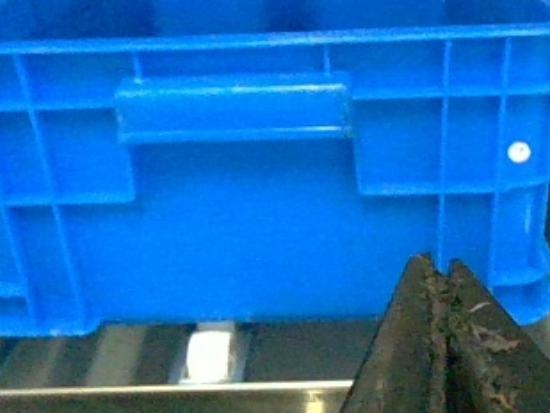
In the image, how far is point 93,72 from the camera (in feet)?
1.07

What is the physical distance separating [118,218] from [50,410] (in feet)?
0.31

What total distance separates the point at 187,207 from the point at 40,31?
199mm

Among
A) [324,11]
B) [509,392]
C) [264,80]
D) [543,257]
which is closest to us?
[509,392]

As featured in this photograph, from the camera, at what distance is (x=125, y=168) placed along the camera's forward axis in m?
0.35

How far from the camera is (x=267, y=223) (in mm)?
358

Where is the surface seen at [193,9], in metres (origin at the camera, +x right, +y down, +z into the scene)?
(-0.082, -0.198, 0.715)

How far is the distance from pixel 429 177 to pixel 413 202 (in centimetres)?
1.6

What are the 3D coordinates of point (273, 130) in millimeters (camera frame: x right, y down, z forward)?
(-1, -34, 313)

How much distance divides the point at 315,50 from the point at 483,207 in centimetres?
11.5

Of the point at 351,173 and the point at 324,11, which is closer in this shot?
the point at 351,173

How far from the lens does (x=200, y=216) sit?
359 millimetres

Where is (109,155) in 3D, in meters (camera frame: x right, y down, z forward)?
(-0.079, -0.025, 0.348)

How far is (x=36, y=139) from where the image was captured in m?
0.34

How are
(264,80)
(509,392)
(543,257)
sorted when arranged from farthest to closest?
(543,257) → (264,80) → (509,392)

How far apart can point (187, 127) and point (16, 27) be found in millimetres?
187

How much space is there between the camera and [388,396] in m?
0.07

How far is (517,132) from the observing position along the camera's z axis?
325 mm

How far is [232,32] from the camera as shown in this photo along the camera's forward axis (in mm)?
725

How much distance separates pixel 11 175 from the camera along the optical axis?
0.36 meters

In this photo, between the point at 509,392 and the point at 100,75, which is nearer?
the point at 509,392

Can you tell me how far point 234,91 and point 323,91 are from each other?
3.9cm

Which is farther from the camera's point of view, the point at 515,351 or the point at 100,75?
the point at 100,75
